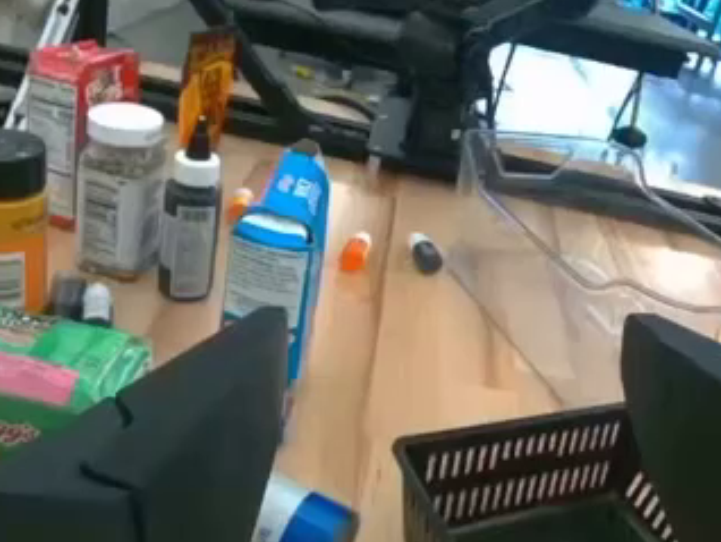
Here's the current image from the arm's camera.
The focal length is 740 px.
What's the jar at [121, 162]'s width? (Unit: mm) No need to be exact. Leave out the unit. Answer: 48
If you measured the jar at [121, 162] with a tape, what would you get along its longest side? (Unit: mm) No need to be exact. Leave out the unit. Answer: 109
